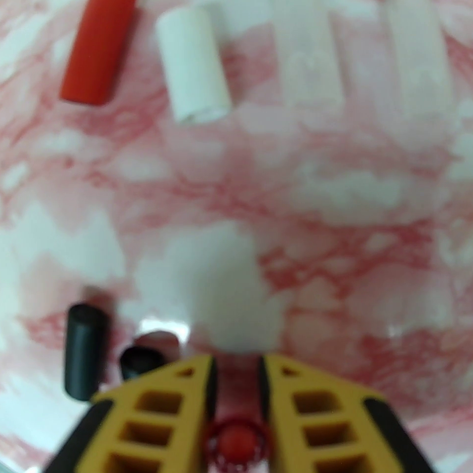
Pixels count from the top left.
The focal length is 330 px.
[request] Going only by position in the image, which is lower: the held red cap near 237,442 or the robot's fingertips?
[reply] The held red cap near 237,442.
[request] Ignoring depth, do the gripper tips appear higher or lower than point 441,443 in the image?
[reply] Higher.
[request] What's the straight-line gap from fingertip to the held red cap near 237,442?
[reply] 2.8cm.
